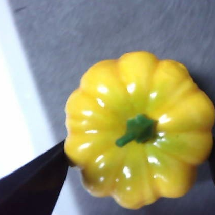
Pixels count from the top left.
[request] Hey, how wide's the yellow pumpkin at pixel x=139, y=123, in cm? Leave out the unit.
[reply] 6.6
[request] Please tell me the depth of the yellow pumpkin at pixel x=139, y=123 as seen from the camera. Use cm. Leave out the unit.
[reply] 9.3
